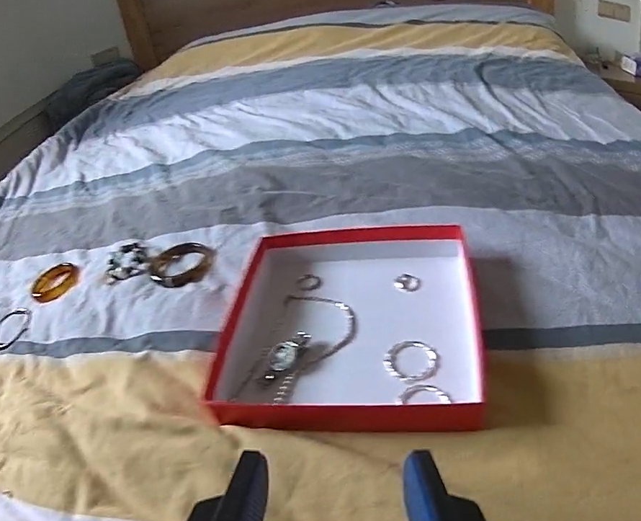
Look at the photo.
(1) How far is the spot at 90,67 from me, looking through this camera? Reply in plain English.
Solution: The camera is 6.2 feet from the spot at 90,67.
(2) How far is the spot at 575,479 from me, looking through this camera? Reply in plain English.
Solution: The camera is 0.8 feet from the spot at 575,479.
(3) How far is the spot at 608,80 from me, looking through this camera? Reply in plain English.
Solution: The camera is 4.4 feet from the spot at 608,80.
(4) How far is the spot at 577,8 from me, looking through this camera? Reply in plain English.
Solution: The camera is 4.9 feet from the spot at 577,8.
